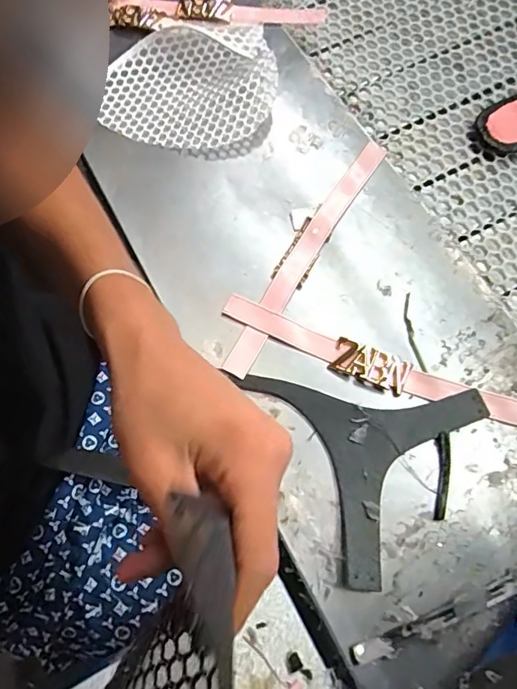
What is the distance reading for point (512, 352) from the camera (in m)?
0.409

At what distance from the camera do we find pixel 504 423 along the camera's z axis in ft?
1.295

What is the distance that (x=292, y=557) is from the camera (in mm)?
360

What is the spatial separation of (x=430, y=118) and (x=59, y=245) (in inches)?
16.43

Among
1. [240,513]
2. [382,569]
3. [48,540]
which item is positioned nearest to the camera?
[240,513]

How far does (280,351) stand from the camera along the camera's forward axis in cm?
41.0

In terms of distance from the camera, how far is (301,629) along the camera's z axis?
350mm

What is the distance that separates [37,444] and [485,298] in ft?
1.297

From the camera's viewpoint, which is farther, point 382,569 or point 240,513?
point 382,569

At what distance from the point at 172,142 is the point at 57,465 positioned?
31.7 centimetres

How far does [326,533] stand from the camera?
36.6cm

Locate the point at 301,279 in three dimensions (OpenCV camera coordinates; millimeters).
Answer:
(36, -56, 427)

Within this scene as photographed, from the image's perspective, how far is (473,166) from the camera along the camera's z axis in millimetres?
502

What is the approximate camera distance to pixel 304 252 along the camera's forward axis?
429 millimetres

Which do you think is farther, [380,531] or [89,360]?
[89,360]

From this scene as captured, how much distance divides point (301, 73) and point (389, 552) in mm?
444

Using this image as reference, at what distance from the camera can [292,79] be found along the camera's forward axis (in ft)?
1.605

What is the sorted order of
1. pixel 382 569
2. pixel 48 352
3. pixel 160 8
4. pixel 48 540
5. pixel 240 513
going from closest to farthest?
pixel 240 513 → pixel 382 569 → pixel 48 540 → pixel 48 352 → pixel 160 8

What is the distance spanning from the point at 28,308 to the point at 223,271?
202 millimetres

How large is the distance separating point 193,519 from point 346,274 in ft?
0.948

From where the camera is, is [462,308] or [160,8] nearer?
[462,308]

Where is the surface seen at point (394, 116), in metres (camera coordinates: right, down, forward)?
(0.139, -0.236, 0.516)

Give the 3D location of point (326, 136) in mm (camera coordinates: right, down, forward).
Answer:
(64, -197, 470)
